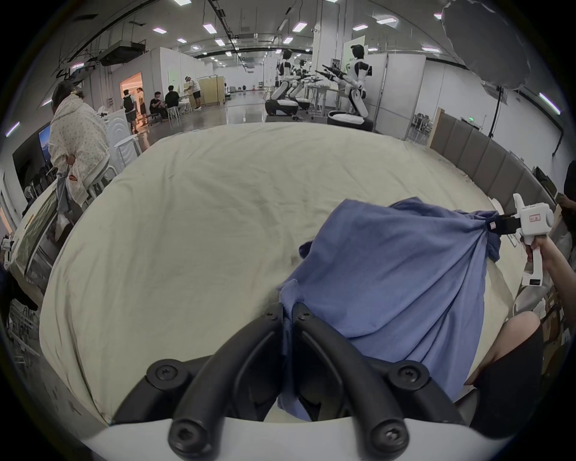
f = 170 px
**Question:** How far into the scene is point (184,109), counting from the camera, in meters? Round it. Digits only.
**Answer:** 4.44

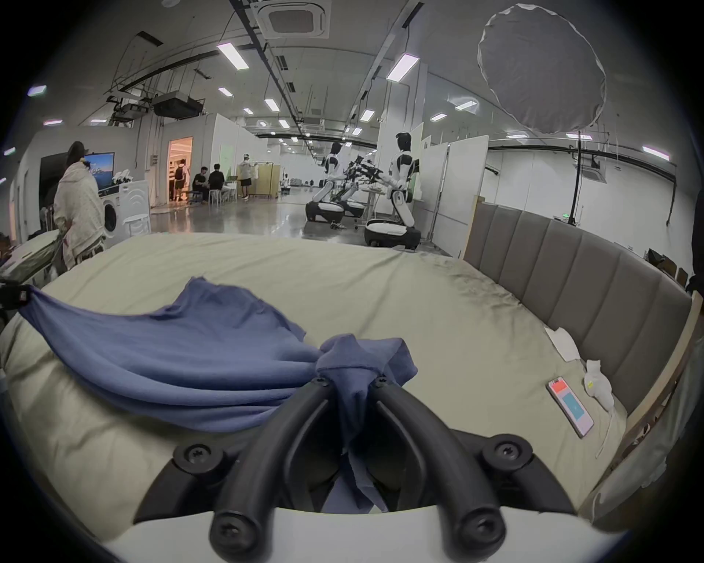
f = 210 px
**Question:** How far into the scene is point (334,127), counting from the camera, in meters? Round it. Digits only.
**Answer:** 6.81

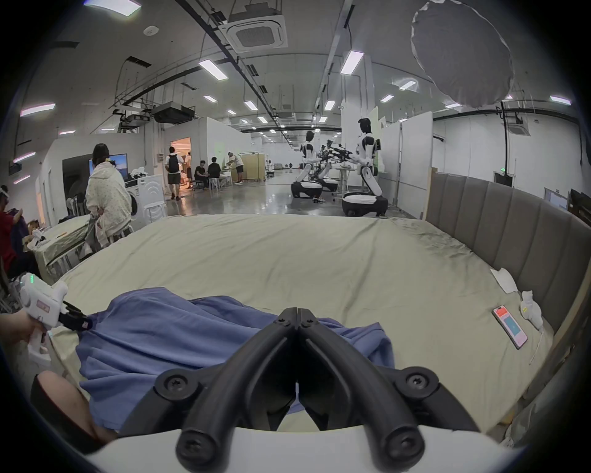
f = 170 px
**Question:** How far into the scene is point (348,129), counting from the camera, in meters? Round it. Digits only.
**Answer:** 5.21

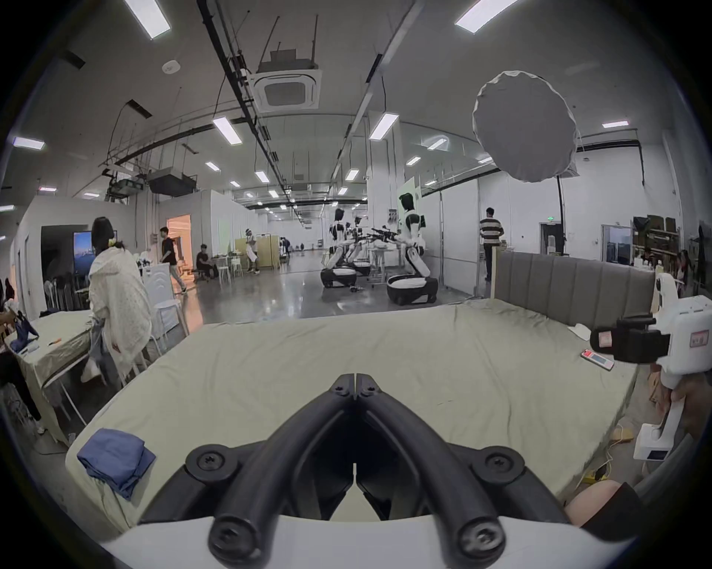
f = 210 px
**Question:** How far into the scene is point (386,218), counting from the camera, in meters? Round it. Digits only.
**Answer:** 6.32

